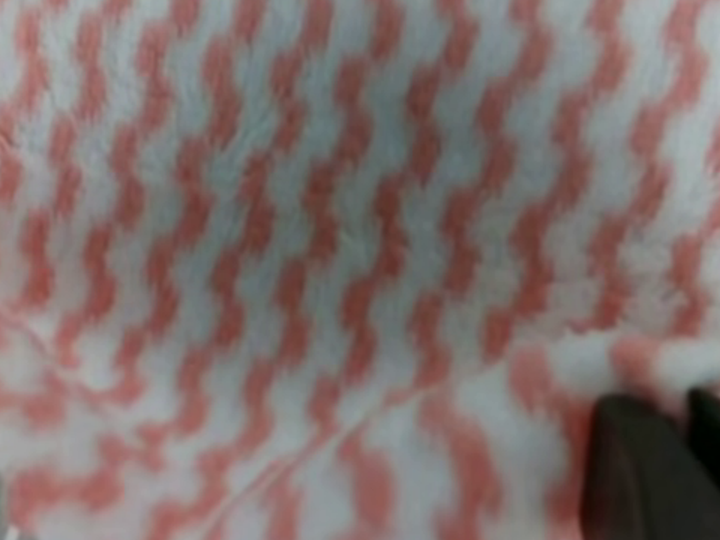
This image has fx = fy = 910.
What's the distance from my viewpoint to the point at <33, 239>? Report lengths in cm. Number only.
18.1
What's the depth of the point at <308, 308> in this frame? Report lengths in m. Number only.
0.174
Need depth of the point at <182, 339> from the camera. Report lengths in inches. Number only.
7.0
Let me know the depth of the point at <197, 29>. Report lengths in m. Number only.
0.174
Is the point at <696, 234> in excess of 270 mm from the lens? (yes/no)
No
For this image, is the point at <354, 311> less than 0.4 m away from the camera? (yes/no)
Yes
